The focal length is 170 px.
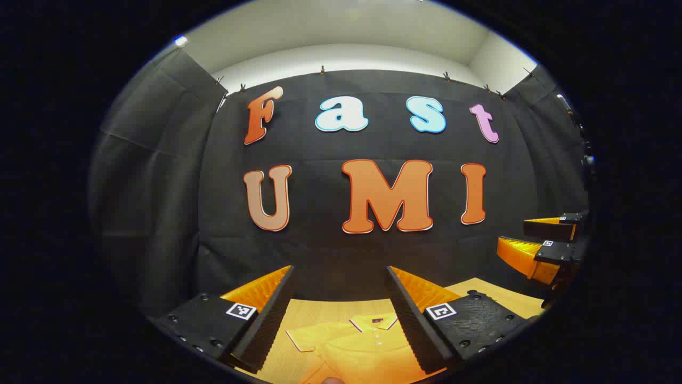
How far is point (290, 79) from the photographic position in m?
0.737

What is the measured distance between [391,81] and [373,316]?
127.5cm

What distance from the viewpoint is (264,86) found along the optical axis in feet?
2.478

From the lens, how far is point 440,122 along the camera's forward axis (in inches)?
26.25

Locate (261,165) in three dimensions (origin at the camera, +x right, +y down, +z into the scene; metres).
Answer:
(-0.352, -0.154, 0.687)

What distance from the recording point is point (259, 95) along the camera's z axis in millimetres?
749

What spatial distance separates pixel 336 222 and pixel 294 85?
0.841 meters

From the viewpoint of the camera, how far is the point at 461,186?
62.8 cm

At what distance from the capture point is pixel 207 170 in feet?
2.263

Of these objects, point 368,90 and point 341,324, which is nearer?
point 341,324

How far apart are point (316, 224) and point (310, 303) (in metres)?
0.437

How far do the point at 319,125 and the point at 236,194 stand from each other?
1.700ft

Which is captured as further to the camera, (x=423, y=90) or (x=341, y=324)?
(x=423, y=90)

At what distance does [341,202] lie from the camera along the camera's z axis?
0.671 m

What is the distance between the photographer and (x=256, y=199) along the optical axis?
0.675 m

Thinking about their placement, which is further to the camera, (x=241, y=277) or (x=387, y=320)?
(x=241, y=277)

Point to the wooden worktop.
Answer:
(495, 293)

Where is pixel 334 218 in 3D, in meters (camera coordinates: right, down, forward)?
(-0.023, 0.104, 0.668)
